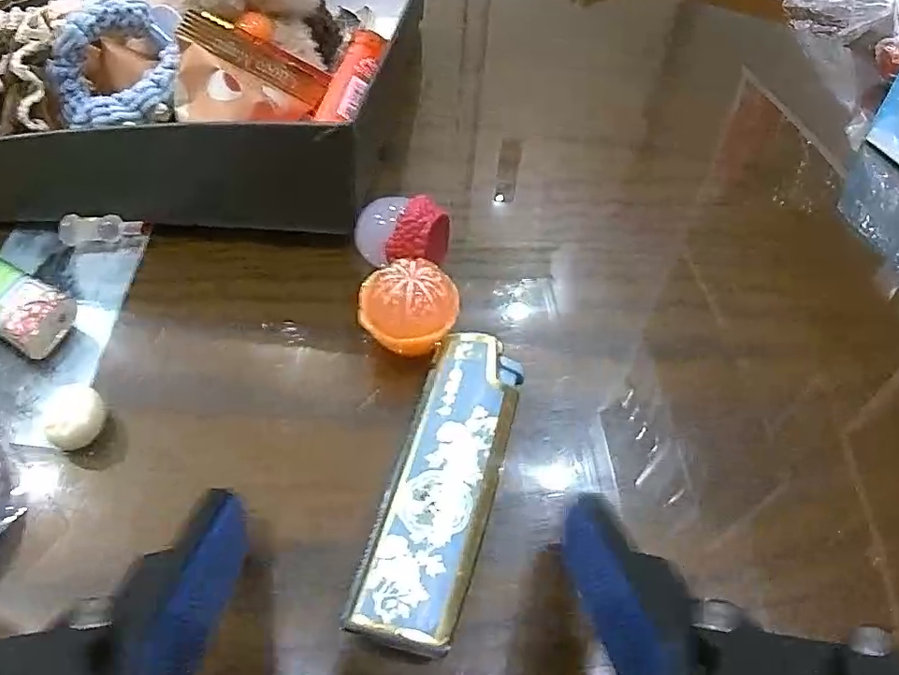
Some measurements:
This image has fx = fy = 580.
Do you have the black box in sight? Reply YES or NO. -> YES.
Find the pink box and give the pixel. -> Not in view.
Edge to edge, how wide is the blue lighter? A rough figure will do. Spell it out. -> One inch.
